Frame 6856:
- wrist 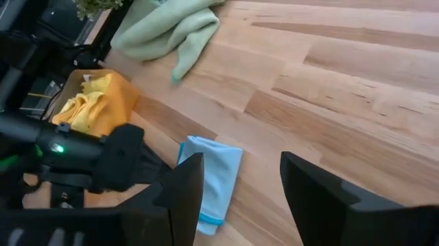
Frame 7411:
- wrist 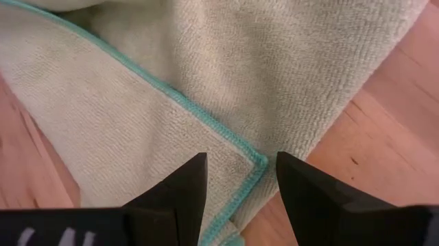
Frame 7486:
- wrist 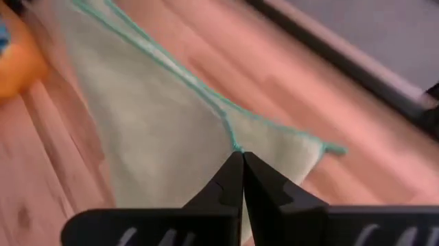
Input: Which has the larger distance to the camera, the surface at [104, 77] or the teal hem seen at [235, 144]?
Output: The surface at [104, 77]
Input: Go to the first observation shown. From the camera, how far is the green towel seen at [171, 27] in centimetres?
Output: 43.8 cm
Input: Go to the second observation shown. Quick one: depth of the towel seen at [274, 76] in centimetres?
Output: 12.4 cm
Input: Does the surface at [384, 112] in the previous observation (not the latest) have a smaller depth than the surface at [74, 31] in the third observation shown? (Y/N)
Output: Y
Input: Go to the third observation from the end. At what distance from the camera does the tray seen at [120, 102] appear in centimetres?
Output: 43.9 cm
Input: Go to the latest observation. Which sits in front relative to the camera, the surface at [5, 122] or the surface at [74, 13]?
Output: The surface at [5, 122]
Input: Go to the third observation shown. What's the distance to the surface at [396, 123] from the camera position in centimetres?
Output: 27.7 cm
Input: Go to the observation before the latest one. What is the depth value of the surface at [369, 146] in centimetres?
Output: 11.1 cm
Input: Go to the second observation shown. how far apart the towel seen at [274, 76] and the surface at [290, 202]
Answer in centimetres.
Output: 6.8 cm
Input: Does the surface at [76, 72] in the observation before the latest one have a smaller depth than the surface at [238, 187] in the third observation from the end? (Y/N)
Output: Y
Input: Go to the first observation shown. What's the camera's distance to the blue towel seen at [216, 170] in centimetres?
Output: 27.9 cm
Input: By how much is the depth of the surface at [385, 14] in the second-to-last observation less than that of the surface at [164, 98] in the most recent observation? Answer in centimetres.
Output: 24.2 cm
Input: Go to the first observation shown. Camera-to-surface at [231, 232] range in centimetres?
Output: 27.0 cm
